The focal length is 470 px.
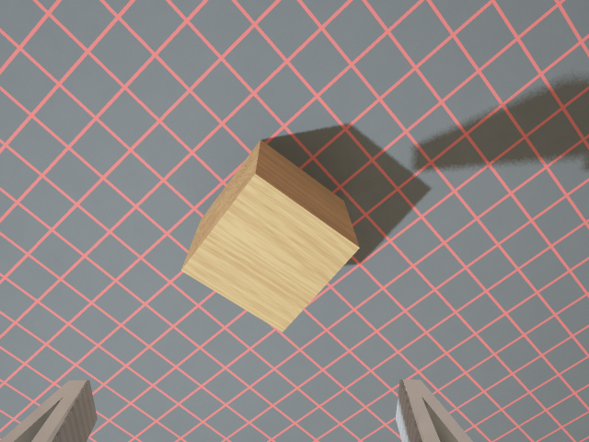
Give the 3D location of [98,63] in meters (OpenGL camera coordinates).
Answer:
(-0.087, 0.070, -0.207)

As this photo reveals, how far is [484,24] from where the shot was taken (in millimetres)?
205

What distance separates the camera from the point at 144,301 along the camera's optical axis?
10.16 inches

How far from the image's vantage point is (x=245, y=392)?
286mm

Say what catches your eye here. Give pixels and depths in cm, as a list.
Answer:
- block (271, 238): 18.7 cm

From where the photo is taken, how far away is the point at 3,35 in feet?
0.661

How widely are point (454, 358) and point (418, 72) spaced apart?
169 millimetres

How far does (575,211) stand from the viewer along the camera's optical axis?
0.243 metres

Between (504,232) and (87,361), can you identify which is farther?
(87,361)

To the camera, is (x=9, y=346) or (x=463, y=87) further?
(x=9, y=346)

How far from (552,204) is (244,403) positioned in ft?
0.691

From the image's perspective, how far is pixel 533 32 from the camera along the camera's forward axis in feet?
0.679

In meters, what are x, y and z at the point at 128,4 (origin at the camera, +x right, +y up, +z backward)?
(-0.070, 0.092, -0.198)

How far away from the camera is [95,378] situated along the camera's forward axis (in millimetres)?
279

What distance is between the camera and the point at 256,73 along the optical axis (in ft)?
0.691

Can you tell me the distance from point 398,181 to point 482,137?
4.5cm

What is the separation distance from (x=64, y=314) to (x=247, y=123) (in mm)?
149
